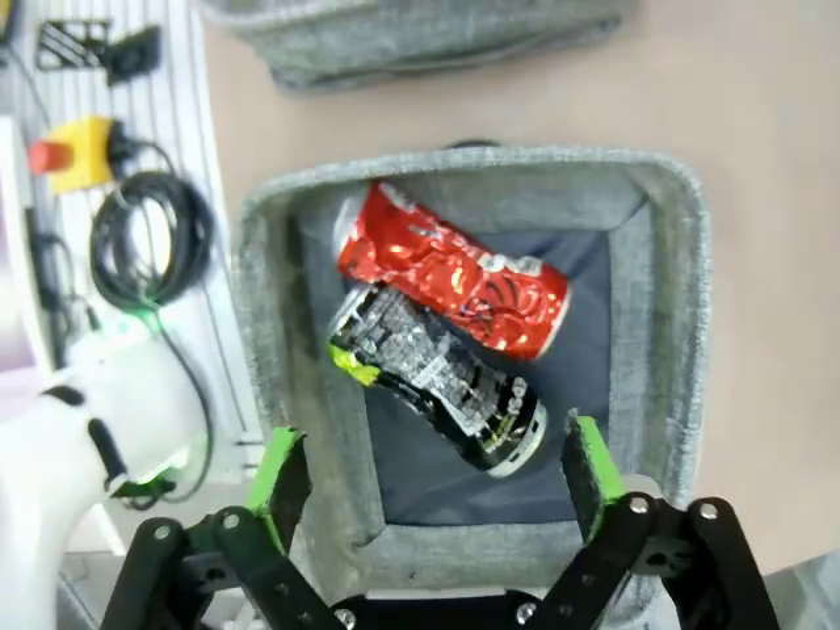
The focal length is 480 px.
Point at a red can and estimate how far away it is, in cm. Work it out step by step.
Pixel: (454, 271)
Opposite edges: (351, 223), (558, 325)
Size in pixels = √((558 − 351)² + (325 − 223)²) = 231 px
Physical size ≈ 11.9 cm
Distance from the camera = focal length × physical size ÷ size in pixels = 480 × 11.9 ÷ 231 = 24.7 cm
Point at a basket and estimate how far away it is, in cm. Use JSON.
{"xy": [676, 263], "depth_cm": 21.5}
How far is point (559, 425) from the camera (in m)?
0.30
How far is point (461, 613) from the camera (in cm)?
8.0
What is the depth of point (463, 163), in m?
0.19
